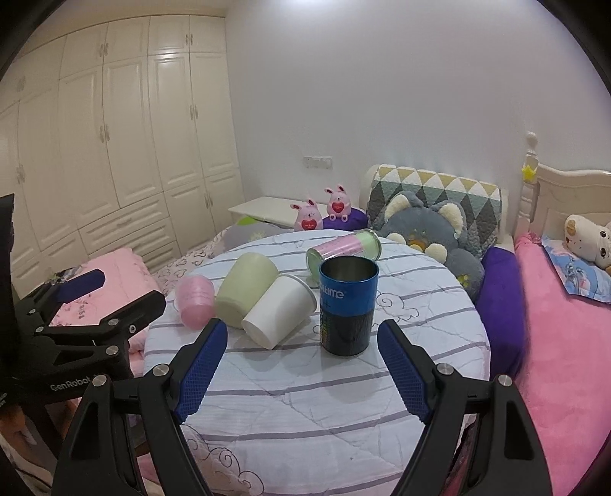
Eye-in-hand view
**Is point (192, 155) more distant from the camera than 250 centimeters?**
no

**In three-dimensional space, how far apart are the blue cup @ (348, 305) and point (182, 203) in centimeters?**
Going straight from the blue cup @ (348, 305) to point (182, 203) covers 196.1 centimeters.

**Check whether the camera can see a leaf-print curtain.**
no

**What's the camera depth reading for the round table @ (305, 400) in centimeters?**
The round table @ (305, 400) lies at roughly 22.3 centimeters from the camera.

